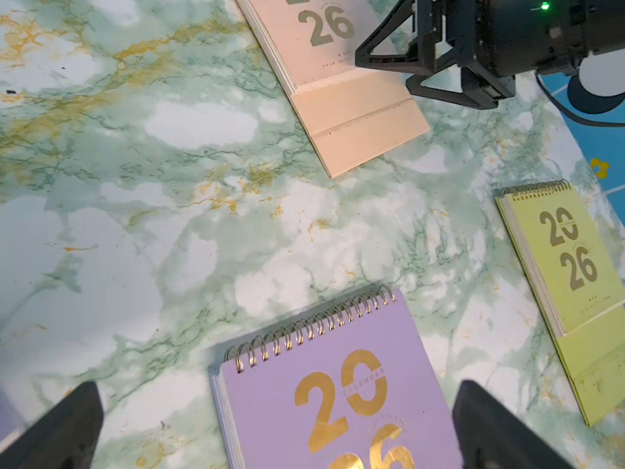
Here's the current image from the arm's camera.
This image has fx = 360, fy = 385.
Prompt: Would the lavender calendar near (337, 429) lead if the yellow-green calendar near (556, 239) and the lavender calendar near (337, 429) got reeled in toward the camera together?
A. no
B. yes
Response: B.

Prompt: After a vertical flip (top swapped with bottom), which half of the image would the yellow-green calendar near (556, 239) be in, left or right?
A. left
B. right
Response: B.

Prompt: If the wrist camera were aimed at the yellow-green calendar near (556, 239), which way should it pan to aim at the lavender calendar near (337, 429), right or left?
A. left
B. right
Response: A.

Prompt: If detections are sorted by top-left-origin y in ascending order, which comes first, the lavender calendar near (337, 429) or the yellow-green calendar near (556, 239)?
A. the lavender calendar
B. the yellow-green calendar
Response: B.

